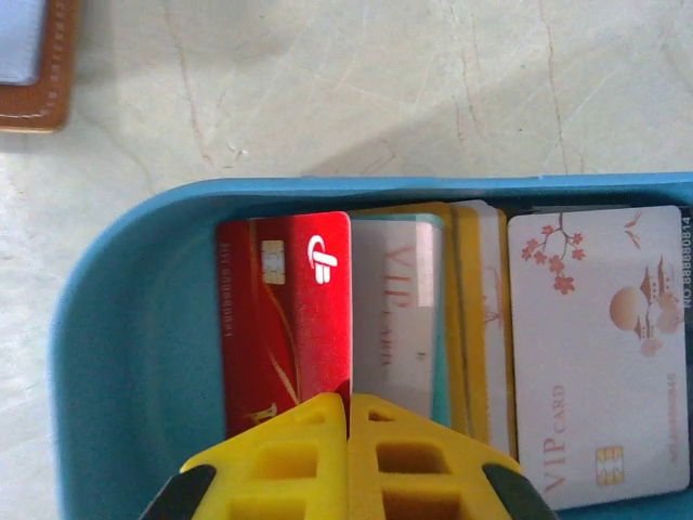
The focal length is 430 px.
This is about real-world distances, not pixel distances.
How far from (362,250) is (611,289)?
0.246 ft

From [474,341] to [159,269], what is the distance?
0.293 feet

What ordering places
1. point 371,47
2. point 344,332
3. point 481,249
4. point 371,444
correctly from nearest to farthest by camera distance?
point 371,444
point 344,332
point 481,249
point 371,47

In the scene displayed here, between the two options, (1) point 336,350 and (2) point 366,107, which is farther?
(2) point 366,107

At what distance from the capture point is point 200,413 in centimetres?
12.6

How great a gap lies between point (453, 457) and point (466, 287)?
5.4cm

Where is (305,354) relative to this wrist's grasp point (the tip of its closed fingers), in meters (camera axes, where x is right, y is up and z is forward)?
(-0.010, 0.013, 0.008)

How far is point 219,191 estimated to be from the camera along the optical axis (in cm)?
8.6

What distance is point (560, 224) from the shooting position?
11.5 centimetres

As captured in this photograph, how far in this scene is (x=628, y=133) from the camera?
148 mm

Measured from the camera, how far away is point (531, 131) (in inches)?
5.62

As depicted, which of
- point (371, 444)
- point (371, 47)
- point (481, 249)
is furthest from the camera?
point (371, 47)

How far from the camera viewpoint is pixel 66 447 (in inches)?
3.40

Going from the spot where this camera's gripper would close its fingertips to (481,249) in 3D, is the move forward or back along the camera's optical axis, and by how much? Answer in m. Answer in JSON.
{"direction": "forward", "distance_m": 0.019}

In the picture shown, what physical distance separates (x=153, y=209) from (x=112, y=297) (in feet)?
0.108

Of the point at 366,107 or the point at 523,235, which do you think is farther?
the point at 366,107

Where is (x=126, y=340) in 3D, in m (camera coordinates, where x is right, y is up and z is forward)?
(-0.059, -0.022, 0.115)

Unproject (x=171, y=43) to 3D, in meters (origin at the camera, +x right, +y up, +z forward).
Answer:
(-0.051, 0.065, 0.126)

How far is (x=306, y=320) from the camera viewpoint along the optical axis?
100 millimetres

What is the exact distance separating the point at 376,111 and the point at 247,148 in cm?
4.2

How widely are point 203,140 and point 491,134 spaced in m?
0.093

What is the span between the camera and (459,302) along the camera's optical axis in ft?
0.366

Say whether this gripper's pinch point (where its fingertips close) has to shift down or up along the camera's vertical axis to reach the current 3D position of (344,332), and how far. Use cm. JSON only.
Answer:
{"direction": "up", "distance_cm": 2.0}

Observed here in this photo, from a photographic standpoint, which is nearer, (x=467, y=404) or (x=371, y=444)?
(x=371, y=444)

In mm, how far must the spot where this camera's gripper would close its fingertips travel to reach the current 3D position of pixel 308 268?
35

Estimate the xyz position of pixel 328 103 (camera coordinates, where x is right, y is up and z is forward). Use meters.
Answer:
(-0.004, 0.050, 0.133)

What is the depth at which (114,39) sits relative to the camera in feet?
0.406
